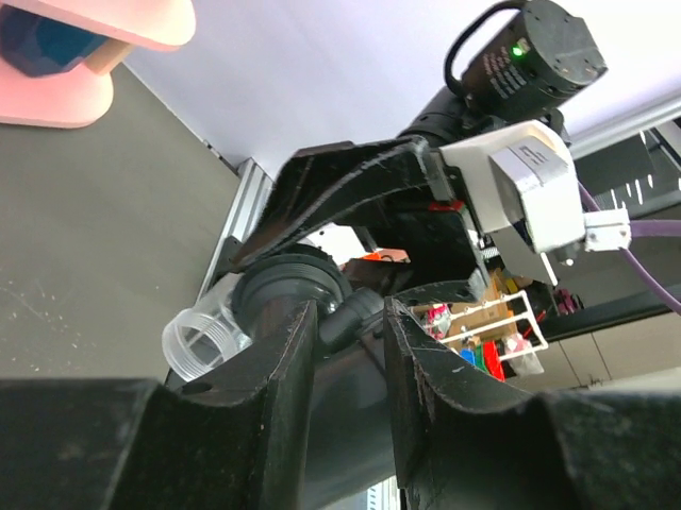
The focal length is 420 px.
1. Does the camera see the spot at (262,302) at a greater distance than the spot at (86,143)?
No
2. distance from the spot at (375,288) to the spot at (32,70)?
19.0 inches
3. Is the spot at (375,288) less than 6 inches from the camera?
No
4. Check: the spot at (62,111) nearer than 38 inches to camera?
Yes
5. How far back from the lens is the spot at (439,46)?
25.3 inches
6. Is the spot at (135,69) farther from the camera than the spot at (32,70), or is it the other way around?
The spot at (135,69)
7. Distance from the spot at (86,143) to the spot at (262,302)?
18.3 inches
